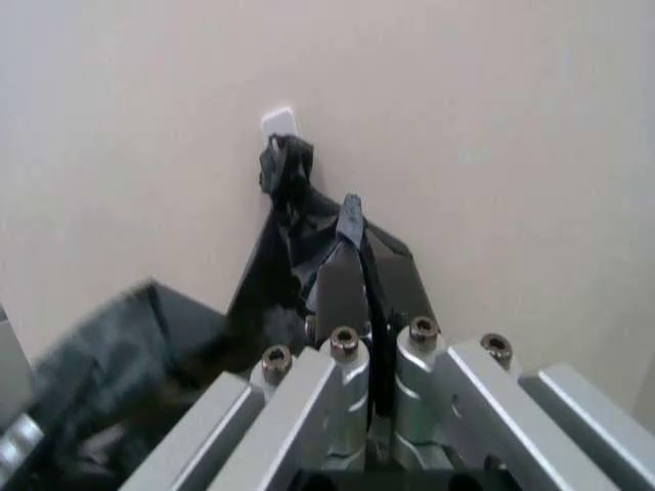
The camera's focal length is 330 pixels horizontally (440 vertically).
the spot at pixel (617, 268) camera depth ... 46.0 cm
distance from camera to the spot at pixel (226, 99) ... 48.1 cm
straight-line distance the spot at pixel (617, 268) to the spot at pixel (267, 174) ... 50.3 cm
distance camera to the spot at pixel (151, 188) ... 52.9 cm
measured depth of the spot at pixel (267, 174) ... 46.6 cm
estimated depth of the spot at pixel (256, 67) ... 46.5 cm
